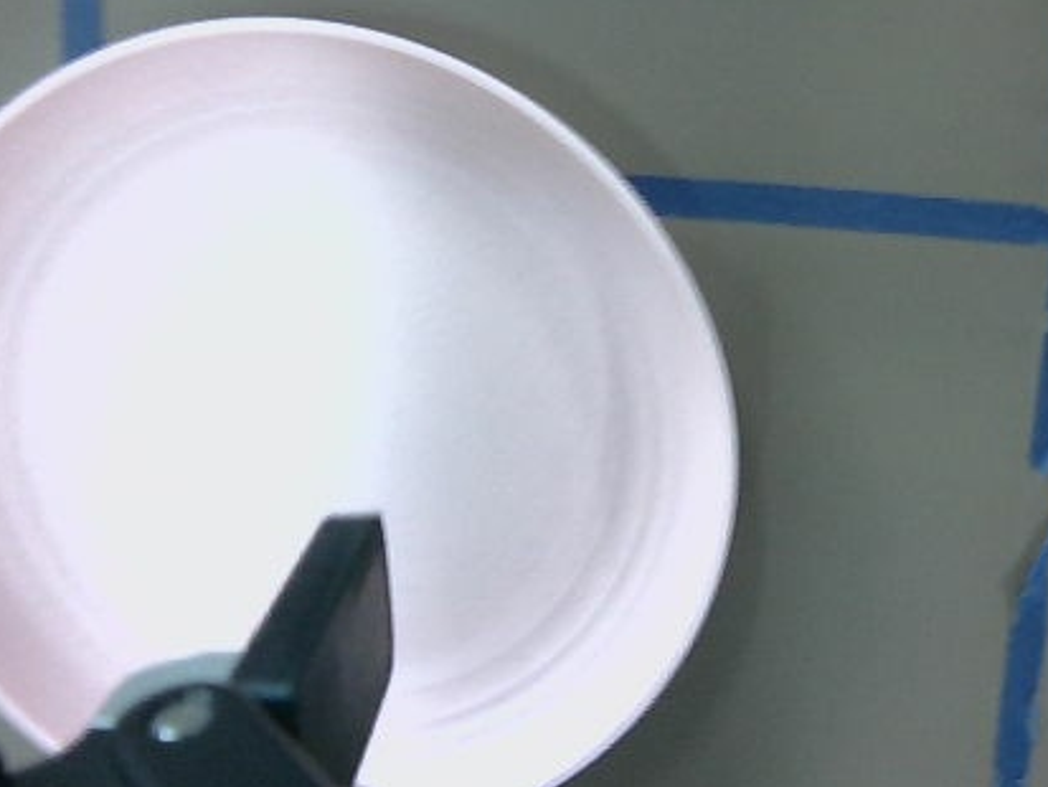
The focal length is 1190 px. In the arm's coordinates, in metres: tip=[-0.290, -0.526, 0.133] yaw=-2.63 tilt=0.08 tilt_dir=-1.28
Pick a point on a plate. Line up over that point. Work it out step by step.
Plate: pixel (255, 277)
Where the gripper would land: (708, 372)
Error right in the picture ≈ -0.107 m
Error up in the picture ≈ 0.021 m
Picture right, in the arm's axes = (cos(yaw), sin(yaw)) = (cos(-2.63), sin(-2.63)) = (-0.872, -0.490)
Picture up, in the arm's axes = (-sin(yaw), cos(yaw)) = (0.490, -0.872)
Move = error right · picture right + error up · picture up = -0.107 · (-0.872, -0.490) + 0.021 · (0.490, -0.872) = (0.104, 0.034) m
Target = tip + move = (-0.290, -0.526) + (0.104, 0.034) = (-0.186, -0.492) m
Distance to move = √(0.104² + 0.034²) = 0.109 m
Lined up to begin with (within 0.02 m)? 0.109 ≥ 0.02, so no
